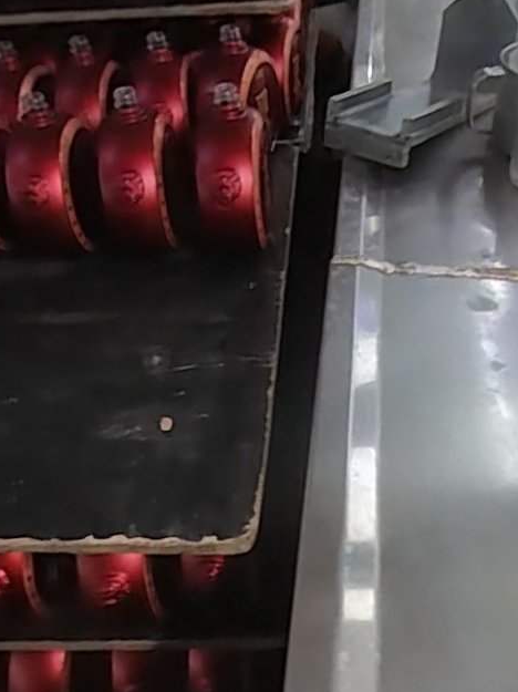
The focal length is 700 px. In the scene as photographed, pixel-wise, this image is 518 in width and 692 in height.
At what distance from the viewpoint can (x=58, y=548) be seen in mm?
478

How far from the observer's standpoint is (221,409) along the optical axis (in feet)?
1.817

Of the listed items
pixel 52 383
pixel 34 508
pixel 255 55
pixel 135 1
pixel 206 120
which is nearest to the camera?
pixel 34 508

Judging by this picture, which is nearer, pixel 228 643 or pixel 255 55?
pixel 228 643

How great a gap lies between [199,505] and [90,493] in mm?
80

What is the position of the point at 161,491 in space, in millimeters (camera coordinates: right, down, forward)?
(-68, 102, 495)

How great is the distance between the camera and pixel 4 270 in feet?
2.427

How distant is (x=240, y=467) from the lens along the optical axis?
1.658 feet

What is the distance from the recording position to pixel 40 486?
510mm

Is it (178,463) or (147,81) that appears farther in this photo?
(147,81)

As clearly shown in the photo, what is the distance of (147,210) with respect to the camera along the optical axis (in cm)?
66.2

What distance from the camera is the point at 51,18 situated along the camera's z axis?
86.0cm

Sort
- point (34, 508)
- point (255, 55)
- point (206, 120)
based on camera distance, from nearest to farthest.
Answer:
point (34, 508) < point (206, 120) < point (255, 55)

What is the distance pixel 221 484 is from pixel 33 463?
14.4cm

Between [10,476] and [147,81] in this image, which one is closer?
[10,476]

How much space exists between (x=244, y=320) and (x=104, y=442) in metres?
0.168

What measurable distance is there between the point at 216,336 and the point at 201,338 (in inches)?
0.50

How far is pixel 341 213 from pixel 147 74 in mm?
289

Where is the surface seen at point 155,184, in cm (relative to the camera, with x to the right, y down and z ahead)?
(-9.4, -14.8, 64.8)

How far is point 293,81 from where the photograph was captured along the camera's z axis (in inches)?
36.68

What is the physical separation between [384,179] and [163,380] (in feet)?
1.041

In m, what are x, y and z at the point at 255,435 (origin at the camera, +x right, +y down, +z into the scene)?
(-0.003, 0.067, 0.526)

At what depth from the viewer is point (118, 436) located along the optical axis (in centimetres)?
54.0
